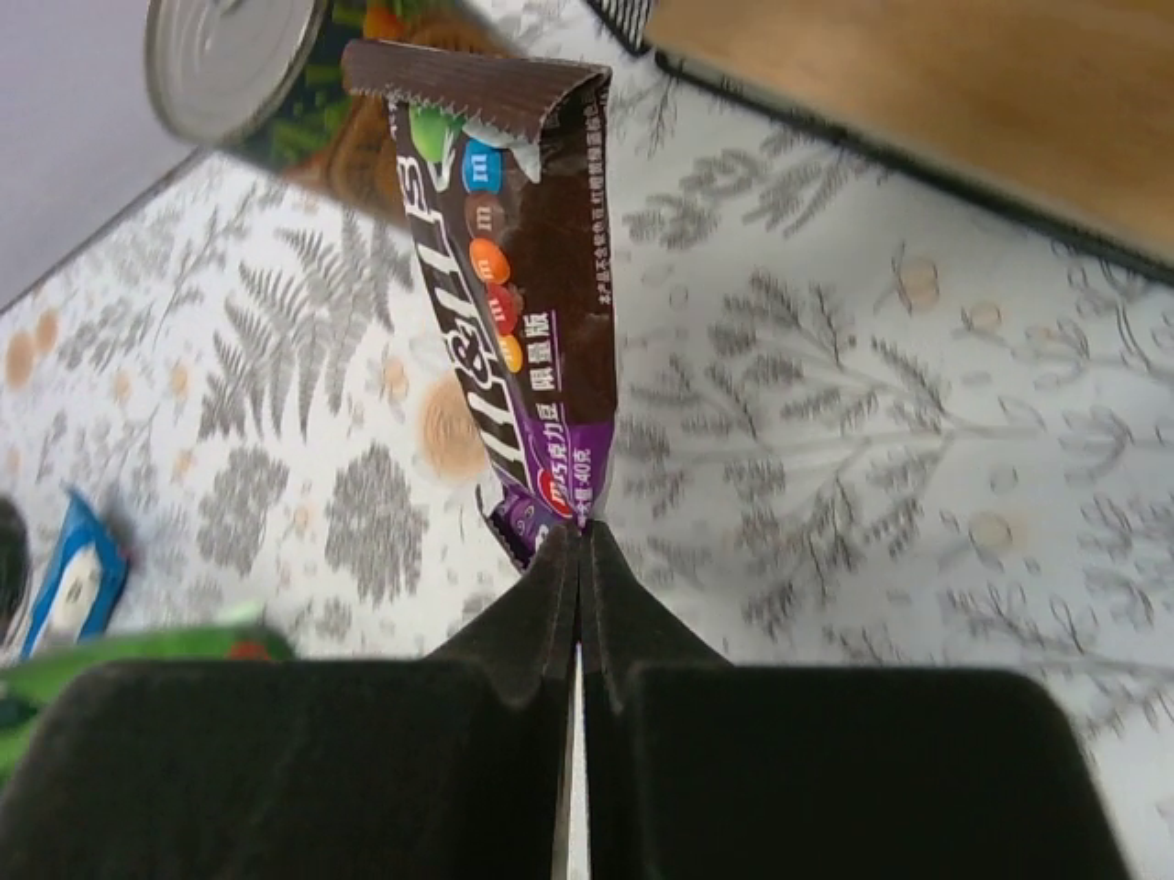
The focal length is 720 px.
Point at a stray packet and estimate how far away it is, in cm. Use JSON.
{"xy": [499, 138], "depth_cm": 10.2}
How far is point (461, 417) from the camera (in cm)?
27.1
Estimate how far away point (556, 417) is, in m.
0.126
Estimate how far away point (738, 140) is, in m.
0.220
